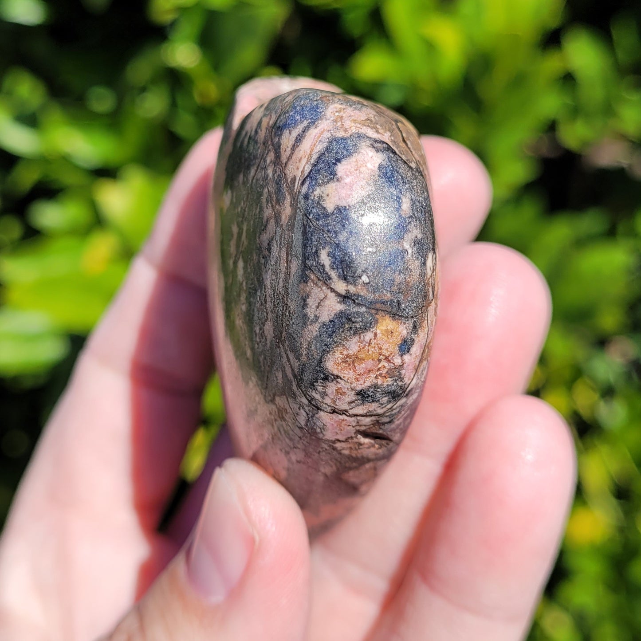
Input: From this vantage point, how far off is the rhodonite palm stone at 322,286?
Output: 10.9 centimetres.
